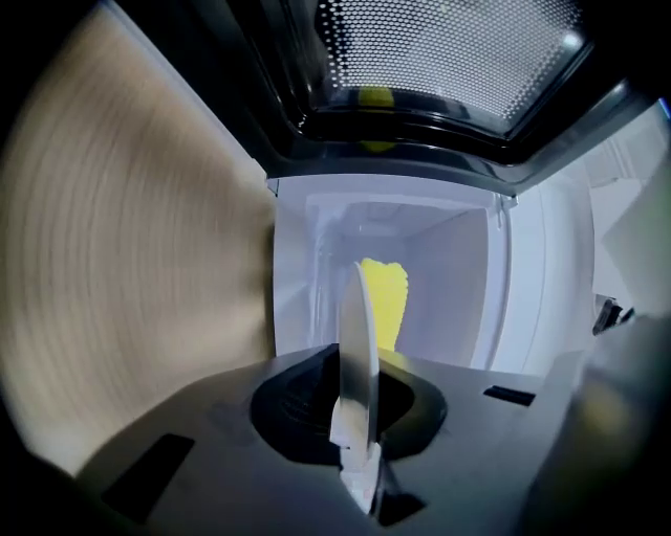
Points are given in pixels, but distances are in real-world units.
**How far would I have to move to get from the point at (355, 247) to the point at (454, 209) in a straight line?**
223 millimetres

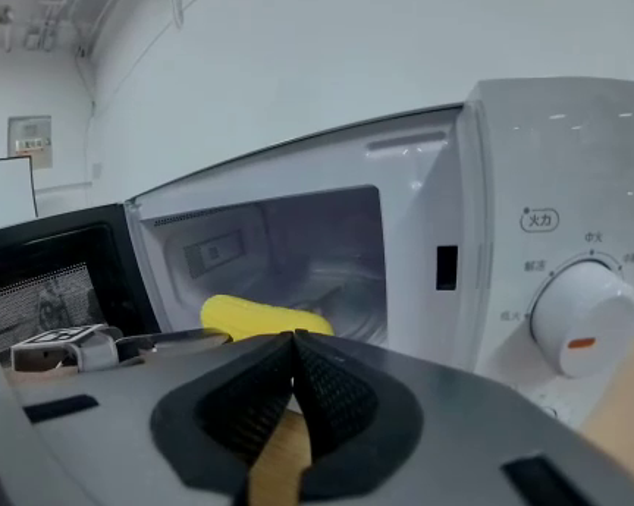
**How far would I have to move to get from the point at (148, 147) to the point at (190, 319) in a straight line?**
1161 millimetres

